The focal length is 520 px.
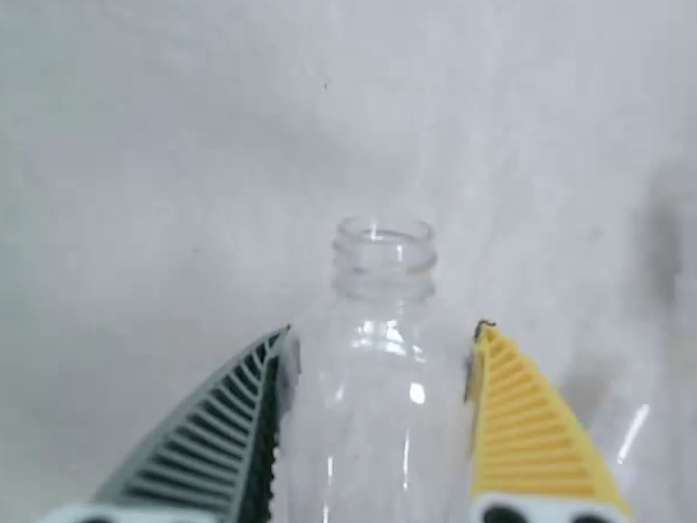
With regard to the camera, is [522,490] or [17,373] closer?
[522,490]

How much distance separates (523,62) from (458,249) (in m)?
0.059

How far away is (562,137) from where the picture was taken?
0.519ft

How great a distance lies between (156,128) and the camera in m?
0.160

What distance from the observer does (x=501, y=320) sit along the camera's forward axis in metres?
0.178

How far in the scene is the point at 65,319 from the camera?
0.184 meters

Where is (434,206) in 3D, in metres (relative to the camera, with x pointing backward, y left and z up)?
(-0.167, -0.027, 0.018)

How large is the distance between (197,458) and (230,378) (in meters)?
0.022

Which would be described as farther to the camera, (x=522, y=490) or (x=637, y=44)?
(x=637, y=44)

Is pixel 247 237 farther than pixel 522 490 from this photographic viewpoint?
Yes

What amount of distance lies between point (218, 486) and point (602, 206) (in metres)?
0.139

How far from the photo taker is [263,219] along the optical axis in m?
0.170

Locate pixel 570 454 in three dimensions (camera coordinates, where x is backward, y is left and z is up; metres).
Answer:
(-0.088, -0.037, -0.032)

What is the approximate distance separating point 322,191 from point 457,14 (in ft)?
0.209

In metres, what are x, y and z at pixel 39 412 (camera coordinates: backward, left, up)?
(-0.198, 0.116, -0.057)

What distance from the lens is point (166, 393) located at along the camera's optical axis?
0.194 metres

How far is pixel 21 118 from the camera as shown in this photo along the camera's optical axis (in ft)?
0.520

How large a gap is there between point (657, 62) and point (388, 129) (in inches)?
3.09

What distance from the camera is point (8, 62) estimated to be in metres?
0.152

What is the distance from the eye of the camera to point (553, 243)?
169 mm

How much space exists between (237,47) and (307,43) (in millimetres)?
21
